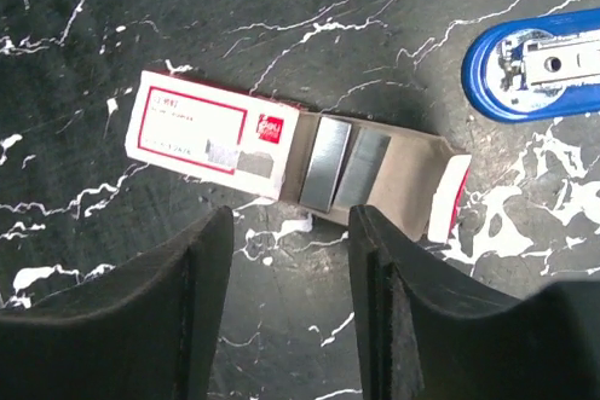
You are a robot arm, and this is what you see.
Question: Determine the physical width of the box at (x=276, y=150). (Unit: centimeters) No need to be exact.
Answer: I'd put it at 4 cm.

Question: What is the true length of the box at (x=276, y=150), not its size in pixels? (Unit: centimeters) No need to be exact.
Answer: Maybe 13 cm.

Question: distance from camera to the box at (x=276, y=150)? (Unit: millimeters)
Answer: 183 mm.

